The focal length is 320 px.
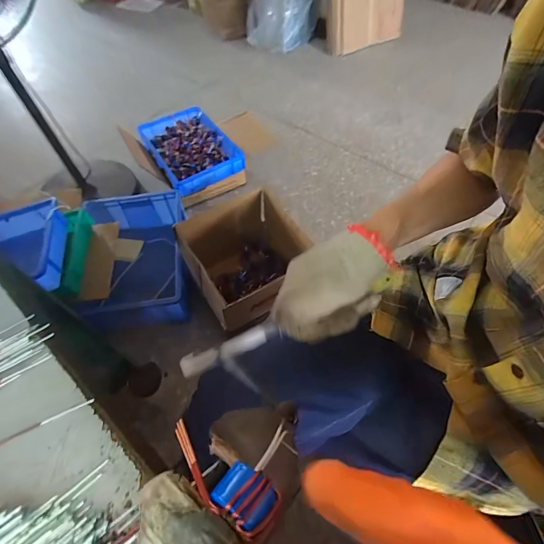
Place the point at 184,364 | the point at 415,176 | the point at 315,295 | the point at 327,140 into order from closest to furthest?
1. the point at 184,364
2. the point at 315,295
3. the point at 415,176
4. the point at 327,140

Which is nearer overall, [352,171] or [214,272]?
[214,272]

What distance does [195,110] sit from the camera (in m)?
1.374

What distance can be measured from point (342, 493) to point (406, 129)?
1.843m

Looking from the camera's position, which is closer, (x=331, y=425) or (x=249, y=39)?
(x=331, y=425)

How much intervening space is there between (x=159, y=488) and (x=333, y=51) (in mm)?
2303

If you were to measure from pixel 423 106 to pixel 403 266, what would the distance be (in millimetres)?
1747

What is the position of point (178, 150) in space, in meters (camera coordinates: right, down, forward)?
(-0.369, -0.479, 1.266)

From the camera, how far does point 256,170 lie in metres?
1.427

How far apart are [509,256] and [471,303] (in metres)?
0.113

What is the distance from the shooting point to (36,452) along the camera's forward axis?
0.237m

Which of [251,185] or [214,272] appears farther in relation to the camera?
[251,185]

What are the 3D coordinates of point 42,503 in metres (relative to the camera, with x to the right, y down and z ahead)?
(-0.157, 0.158, 0.220)

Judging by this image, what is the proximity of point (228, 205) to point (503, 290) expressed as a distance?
2.603 ft

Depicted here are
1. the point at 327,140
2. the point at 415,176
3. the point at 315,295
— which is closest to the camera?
the point at 315,295

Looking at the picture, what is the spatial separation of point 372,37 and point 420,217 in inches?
86.60

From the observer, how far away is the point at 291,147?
4.954ft

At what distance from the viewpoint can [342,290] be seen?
289 millimetres

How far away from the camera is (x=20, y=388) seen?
25.7 centimetres

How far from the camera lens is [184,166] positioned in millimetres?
1243

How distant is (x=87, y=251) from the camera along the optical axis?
1.056 meters

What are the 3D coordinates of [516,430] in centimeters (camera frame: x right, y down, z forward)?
(25.3, 16.4, 33.2)

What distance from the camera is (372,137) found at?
5.303 feet
